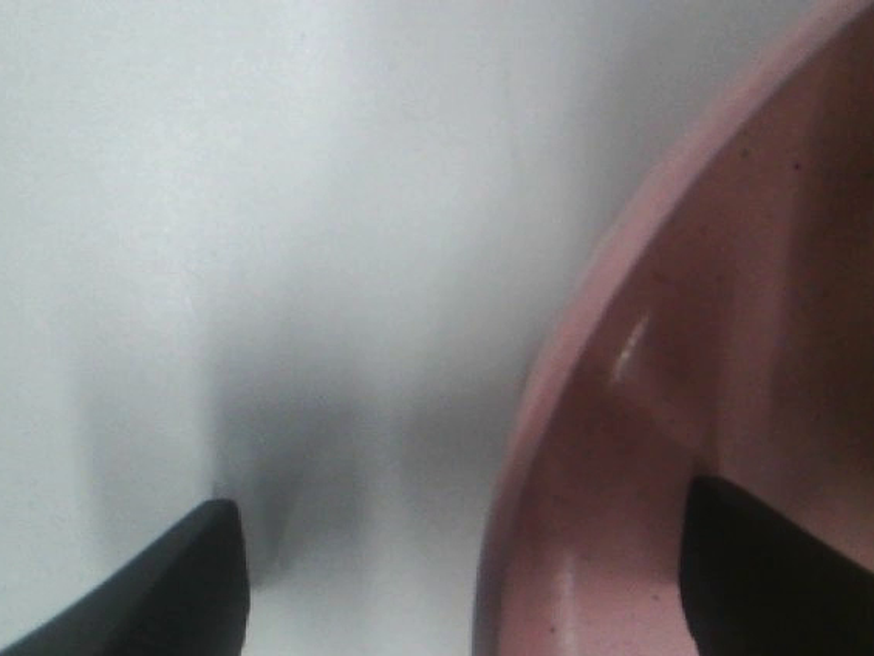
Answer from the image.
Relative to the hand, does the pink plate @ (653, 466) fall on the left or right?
The pink plate @ (653, 466)? right.
